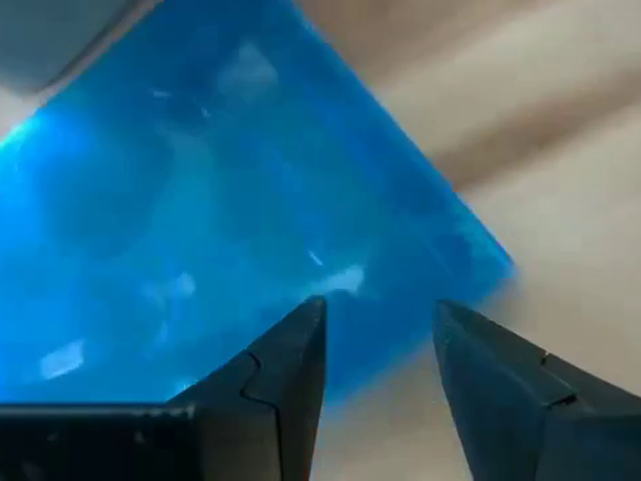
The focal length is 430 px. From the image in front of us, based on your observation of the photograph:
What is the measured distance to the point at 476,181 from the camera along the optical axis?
13.5cm

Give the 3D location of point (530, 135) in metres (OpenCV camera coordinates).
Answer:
(0.067, -0.033, 0.132)

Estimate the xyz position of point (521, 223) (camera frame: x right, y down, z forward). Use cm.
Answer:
(6.3, -0.5, 13.2)

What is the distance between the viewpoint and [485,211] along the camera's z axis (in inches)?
5.28

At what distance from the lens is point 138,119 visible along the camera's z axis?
0.17 meters

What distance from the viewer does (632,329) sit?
0.12m

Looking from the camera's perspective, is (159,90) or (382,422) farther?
(159,90)

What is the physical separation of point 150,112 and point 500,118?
0.13 meters

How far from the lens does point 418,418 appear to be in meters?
0.14

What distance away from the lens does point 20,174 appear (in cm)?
18.2

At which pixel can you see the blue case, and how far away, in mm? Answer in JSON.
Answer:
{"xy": [187, 201], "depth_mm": 170}

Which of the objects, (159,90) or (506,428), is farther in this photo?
(159,90)

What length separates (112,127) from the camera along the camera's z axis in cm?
17.6

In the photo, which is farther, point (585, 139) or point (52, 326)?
point (52, 326)

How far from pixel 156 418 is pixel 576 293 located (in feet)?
0.43

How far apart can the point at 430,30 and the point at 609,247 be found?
9.0 cm

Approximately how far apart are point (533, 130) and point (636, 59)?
3.7 centimetres

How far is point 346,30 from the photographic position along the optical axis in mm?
146
